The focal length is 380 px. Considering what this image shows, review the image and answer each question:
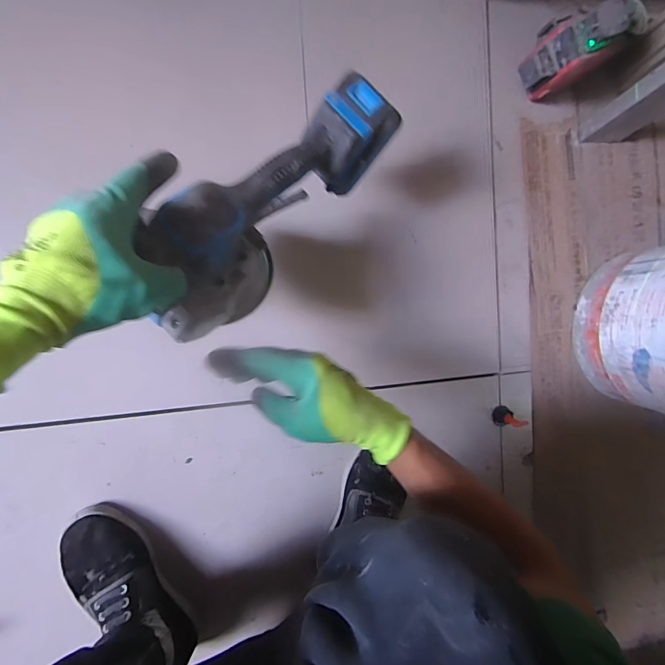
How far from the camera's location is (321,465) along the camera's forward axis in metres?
0.565

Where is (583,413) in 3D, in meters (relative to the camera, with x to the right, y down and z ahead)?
(0.432, 0.140, 0.655)

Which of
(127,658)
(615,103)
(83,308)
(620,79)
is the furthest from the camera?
(620,79)

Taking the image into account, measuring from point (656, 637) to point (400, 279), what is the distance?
2.560 ft

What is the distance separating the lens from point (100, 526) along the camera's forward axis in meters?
0.474

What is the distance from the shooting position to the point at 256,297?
1.399ft

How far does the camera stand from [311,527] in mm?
576

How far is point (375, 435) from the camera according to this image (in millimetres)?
344

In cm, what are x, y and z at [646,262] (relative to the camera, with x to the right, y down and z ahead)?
(46.1, -10.3, 55.9)

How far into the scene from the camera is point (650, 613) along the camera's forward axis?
677 millimetres

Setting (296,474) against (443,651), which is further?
(296,474)

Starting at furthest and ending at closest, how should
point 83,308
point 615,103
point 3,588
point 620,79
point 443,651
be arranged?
1. point 620,79
2. point 615,103
3. point 3,588
4. point 83,308
5. point 443,651

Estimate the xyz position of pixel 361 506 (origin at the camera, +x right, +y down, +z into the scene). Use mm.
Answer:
(39, 237, 517)

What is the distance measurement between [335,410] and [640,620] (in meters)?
0.774

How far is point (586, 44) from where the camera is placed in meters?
0.498

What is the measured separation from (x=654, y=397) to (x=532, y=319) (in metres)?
0.190

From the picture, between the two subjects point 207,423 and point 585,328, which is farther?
point 585,328

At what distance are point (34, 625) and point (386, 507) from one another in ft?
1.558

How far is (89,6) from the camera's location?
49.5 centimetres

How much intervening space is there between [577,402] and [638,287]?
8.35 inches

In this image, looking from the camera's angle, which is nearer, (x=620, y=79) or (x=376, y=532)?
(x=376, y=532)

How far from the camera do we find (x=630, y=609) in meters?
0.670

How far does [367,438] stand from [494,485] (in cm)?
38.9
